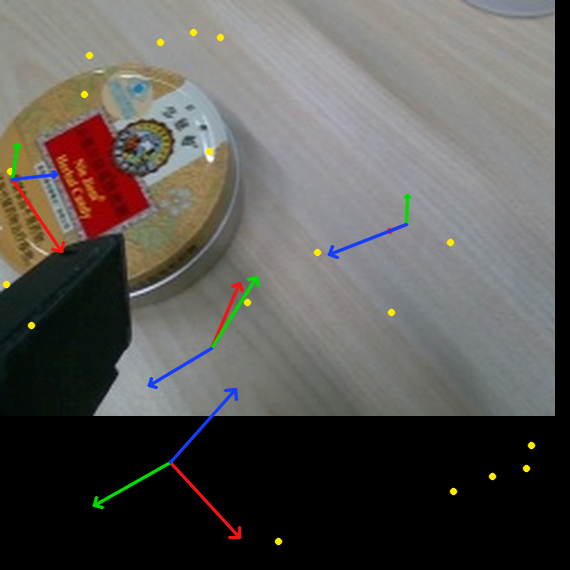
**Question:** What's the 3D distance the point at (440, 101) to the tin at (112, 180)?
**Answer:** My estimate is 10.5 cm.

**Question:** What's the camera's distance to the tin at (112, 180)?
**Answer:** I'd estimate 13.6 cm.

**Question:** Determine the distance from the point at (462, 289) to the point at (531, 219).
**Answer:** They're about 3.0 cm apart.

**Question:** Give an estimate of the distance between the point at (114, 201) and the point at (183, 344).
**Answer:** Straight line: 4.3 cm.

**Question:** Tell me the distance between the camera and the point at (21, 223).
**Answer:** I'd estimate 13.3 cm.

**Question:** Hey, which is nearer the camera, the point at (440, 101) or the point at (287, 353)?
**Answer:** The point at (287, 353), I think.

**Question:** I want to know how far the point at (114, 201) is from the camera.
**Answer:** 13.3 cm or so.

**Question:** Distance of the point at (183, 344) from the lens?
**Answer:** Close to 13.7 cm.

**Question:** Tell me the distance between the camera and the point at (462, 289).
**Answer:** Maybe 13.5 cm.

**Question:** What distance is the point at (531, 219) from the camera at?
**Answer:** Looks like 14.1 cm.

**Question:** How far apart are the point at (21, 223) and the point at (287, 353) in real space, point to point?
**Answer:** About 7.9 cm.

